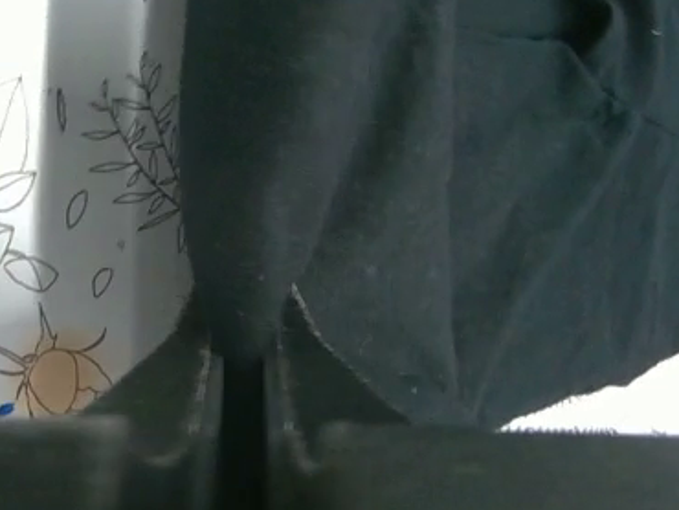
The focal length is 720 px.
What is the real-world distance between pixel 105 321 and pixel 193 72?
2.06 inches

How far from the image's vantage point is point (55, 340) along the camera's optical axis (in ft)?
0.44

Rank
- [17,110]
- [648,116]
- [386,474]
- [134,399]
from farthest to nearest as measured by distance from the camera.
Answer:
[648,116], [17,110], [134,399], [386,474]

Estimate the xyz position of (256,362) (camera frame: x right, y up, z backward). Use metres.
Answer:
(-0.012, -0.015, -0.105)

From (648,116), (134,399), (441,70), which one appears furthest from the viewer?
(648,116)

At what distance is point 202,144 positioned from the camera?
0.431 ft

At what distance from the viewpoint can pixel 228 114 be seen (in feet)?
0.43

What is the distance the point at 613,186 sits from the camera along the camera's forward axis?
9.83 inches

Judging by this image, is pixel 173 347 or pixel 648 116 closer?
pixel 173 347

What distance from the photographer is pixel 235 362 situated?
0.10 m

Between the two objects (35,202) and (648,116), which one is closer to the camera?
(35,202)

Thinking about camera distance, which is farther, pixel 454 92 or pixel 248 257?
pixel 454 92

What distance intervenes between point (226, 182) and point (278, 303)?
24 mm

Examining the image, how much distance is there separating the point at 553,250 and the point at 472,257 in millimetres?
34

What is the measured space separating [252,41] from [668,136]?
18.9 centimetres

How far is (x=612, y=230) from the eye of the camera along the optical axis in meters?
0.25

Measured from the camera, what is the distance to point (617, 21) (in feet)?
0.74

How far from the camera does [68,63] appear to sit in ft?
0.42

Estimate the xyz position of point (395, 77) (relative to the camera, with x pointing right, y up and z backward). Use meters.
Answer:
(0.013, 0.043, -0.174)

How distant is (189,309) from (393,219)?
7.1 cm

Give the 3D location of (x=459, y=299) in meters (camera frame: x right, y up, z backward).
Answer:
(0.032, -0.012, -0.205)

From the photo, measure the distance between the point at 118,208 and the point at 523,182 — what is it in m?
0.13

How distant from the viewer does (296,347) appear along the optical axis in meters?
0.10
